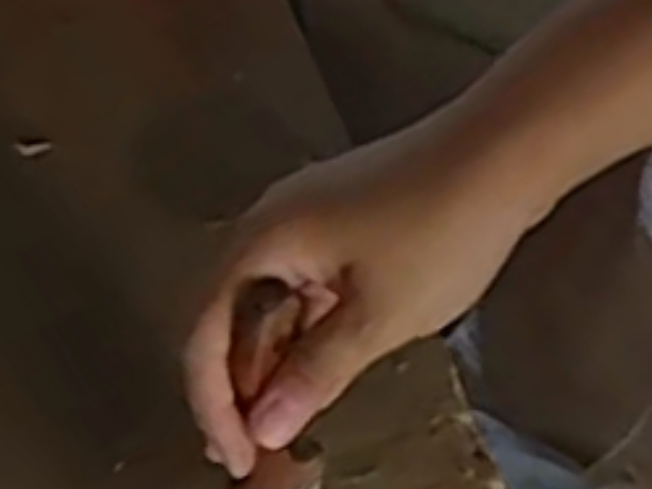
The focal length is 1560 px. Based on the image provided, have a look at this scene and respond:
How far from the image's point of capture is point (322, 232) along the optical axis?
460 mm

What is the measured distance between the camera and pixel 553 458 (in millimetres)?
1020

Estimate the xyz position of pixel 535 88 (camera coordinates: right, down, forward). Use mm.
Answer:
(58, -44, 443)

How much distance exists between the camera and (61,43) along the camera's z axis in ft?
2.56

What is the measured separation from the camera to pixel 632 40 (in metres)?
0.43

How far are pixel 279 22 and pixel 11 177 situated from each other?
6.44 inches

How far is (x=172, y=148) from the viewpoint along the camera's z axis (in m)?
0.75

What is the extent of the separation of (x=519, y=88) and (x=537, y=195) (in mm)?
32

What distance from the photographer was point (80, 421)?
657 mm

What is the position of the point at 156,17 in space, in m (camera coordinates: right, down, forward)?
(-0.086, -0.116, 0.792)

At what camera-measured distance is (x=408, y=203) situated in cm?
45.2

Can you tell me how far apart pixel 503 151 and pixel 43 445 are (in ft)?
0.94

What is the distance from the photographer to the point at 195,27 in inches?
31.25

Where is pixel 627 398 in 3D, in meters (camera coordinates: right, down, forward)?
(0.184, 0.095, 0.968)

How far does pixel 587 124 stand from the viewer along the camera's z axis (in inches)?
17.40
